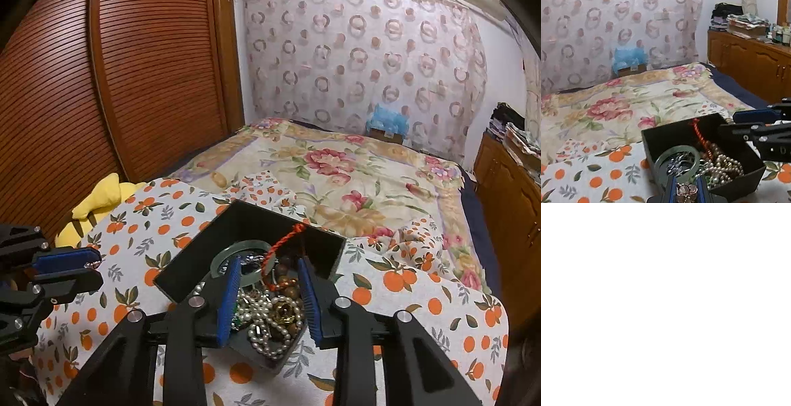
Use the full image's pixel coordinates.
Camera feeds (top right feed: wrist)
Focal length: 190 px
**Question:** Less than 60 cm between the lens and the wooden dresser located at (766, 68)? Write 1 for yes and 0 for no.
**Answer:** 0

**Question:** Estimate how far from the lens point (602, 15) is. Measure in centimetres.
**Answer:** Somewhere near 173.4 cm.

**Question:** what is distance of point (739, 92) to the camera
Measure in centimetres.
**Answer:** It's roughly 112.5 cm from the lens.

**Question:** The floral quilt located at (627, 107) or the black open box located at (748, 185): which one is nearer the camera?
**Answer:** It's the black open box.

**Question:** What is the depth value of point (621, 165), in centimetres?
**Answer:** The depth is 28.3 cm.

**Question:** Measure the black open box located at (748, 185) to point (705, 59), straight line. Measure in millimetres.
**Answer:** About 2283 mm, straight-line.

